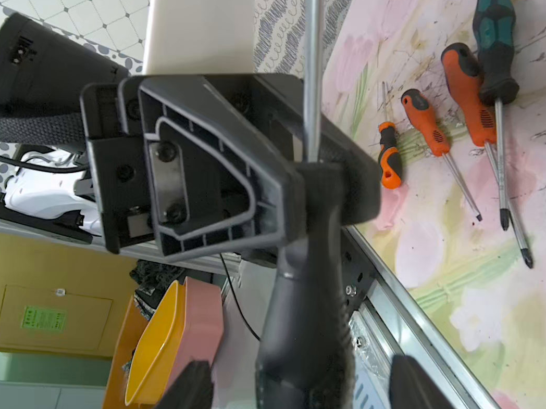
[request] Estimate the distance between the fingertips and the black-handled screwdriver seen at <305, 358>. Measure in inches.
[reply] 0.3
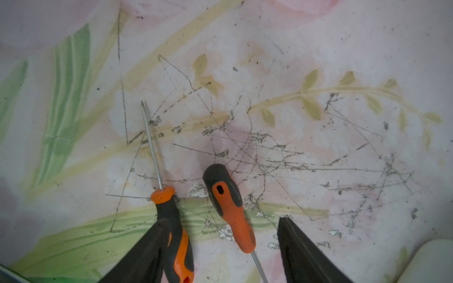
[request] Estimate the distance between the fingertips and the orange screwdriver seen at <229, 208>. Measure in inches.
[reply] 1.5
